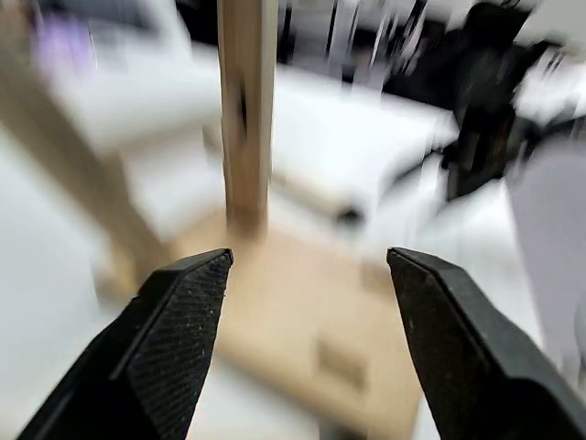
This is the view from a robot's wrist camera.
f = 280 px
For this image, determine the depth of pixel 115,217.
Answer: 13.7 cm
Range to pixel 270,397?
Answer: 18.6 cm
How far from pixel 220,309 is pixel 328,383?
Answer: 11.8 cm
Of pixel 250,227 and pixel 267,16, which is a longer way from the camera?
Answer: pixel 250,227
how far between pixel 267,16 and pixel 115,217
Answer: 14.0 cm
